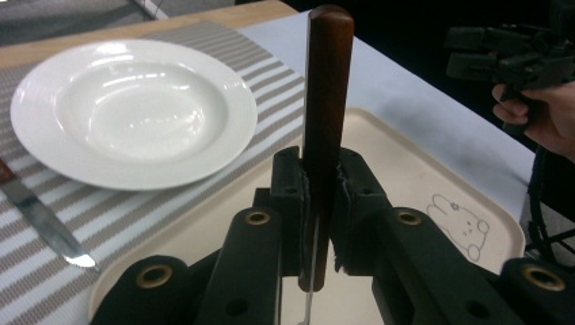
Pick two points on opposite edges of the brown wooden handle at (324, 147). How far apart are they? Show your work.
True size ~ 1.1 cm
Endpoints: (303, 146), (339, 148)
Apparent size = sqrt((339 - 303)**2 + (148 - 146)**2) = 36 px
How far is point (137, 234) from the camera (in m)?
0.238
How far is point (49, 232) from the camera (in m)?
0.220
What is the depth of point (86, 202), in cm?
24.3
